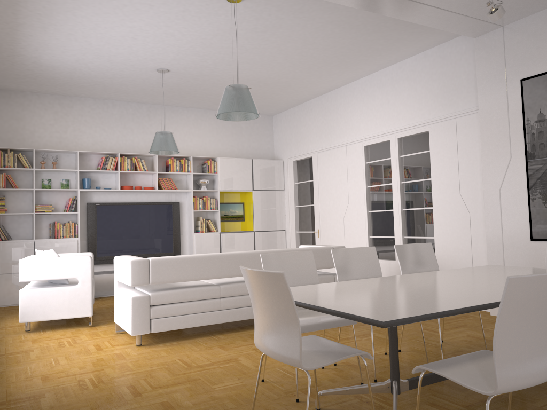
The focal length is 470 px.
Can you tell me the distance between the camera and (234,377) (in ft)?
11.8

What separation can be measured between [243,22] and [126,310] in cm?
344

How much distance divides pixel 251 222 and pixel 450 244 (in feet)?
14.2

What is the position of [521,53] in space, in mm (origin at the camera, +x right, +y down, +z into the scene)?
(2736, -1564, 5233)

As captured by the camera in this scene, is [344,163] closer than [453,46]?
No

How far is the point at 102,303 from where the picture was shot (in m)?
7.34

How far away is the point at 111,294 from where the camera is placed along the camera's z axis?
26.6 ft

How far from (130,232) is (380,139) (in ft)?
15.3

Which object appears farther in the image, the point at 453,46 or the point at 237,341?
the point at 453,46

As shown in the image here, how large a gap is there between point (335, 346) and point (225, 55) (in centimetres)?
495

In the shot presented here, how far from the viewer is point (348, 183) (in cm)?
812

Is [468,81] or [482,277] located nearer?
[482,277]

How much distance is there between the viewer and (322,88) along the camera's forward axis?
837 cm

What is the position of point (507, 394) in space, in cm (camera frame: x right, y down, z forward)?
(151, 129, 307)

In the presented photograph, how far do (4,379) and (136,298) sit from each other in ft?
4.07

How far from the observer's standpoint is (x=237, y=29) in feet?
18.7

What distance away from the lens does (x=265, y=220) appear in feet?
31.7

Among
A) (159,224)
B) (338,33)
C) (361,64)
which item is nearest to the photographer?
(338,33)

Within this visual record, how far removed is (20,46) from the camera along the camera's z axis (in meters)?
6.02

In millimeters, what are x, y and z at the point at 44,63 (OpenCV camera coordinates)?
(-3212, -1851, 6645)

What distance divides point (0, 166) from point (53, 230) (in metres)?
1.29

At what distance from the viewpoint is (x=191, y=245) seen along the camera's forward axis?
894 centimetres

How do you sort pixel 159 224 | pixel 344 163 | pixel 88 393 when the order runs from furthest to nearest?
pixel 159 224
pixel 344 163
pixel 88 393
